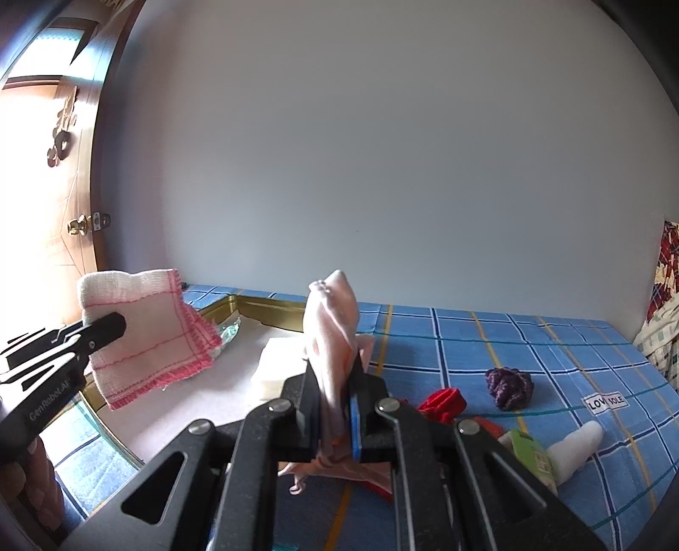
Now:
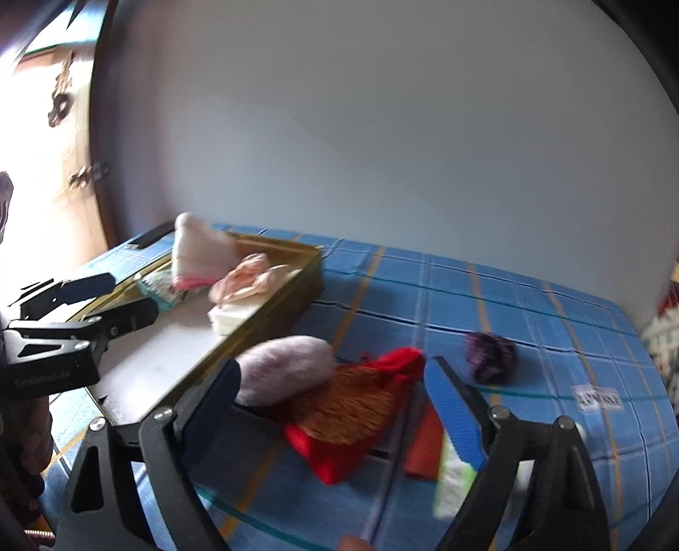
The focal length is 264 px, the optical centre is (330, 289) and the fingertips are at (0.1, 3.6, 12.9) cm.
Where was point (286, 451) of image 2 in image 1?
[358, 493]
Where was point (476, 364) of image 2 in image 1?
[498, 394]
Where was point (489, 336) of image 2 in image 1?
[506, 370]
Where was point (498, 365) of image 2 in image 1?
[520, 392]
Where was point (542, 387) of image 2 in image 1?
[557, 403]
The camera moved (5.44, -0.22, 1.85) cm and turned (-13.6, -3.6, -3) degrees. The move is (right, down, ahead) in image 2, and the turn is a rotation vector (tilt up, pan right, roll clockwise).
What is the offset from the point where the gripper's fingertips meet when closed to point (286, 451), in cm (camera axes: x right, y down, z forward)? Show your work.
In image 1: (358, 493)
Lens distortion: too large to triangulate
Depth ≈ 16.0 cm
Right of the camera ≈ -3.2 cm
Down from the camera ≈ 11.6 cm
Offset = (right, down, depth) - fingertips = (-3.2, 11.6, 16.0) - (0.1, 3.6, 12.9) = (-3.3, 8.0, 3.1) cm
Between the fingers? no
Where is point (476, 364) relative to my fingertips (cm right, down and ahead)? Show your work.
In image 1: (498, 394)
Lens distortion: too large to triangulate
Depth ≈ 21.3 cm
Right of the camera ≈ 13.7 cm
Down from the camera ≈ 7.1 cm
Offset = (right, down, depth) - fingertips = (13.7, 7.1, 21.3) - (0.1, 3.6, 12.9) = (13.6, 3.5, 8.4) cm
Between the fingers? no
